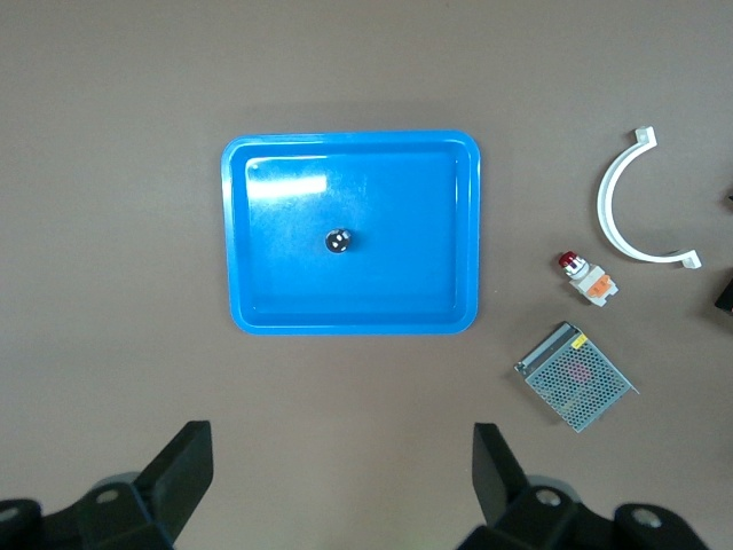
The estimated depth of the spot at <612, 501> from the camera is six hundred fifty-nine millimetres.
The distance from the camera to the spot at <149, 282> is six hundred twenty-six millimetres.
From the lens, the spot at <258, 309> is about six hundred twenty-seven millimetres away.
